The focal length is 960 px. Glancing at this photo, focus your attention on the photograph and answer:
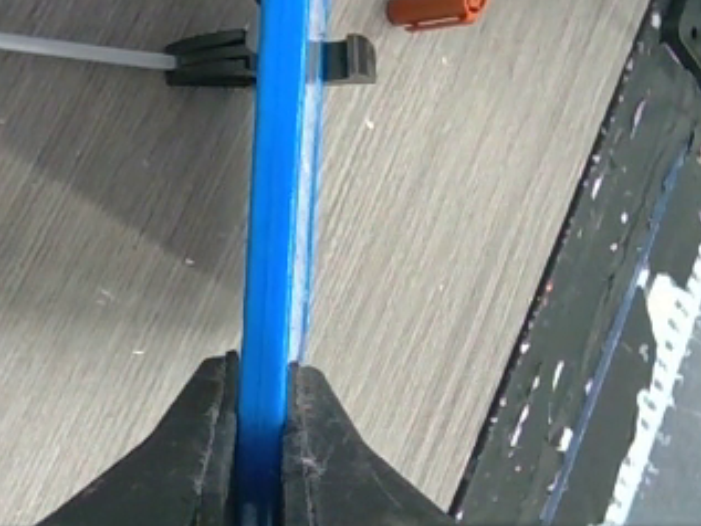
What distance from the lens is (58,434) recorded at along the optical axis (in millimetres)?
289

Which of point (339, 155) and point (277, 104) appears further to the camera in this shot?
point (339, 155)

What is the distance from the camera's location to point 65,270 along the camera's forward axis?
28.7 cm

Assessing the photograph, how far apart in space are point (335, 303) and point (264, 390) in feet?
0.815

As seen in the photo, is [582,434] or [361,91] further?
[582,434]

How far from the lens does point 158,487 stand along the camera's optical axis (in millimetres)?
91

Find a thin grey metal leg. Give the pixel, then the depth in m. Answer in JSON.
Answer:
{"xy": [21, 47], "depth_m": 0.271}

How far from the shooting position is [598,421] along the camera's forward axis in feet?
1.592

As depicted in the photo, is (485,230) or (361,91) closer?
(361,91)

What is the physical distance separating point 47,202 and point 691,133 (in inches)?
14.49

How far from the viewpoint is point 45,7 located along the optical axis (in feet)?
0.906

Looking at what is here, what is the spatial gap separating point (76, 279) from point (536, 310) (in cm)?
23.3

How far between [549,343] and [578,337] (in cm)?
2.2

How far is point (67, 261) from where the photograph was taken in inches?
11.31

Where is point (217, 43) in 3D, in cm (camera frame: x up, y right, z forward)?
(7.2, -4.4, 31.2)

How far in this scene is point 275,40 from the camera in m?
0.111

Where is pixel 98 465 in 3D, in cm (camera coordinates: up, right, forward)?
(-6.5, -8.1, 30.0)

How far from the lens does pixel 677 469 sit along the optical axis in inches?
21.29

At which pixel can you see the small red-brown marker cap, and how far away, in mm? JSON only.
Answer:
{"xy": [436, 5], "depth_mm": 354}
